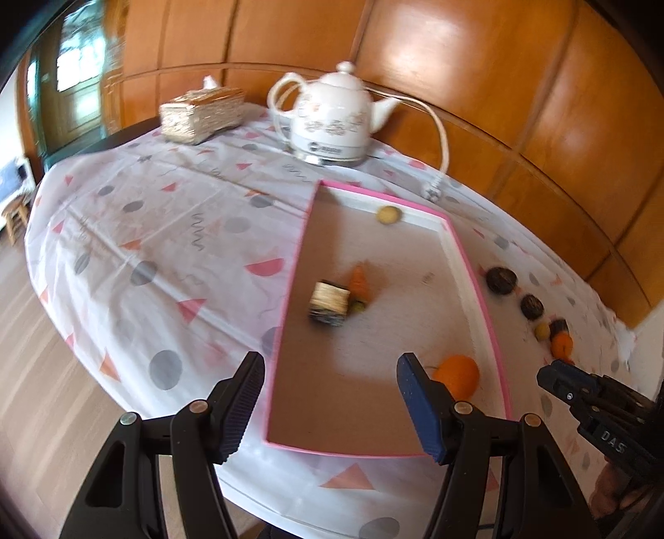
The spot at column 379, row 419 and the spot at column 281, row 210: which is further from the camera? spot at column 281, row 210
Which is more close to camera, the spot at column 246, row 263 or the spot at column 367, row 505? spot at column 367, row 505
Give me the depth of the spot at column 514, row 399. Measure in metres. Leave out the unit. 0.197
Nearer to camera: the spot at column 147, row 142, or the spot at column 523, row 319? spot at column 523, row 319
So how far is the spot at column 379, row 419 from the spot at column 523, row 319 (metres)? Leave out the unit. 0.273
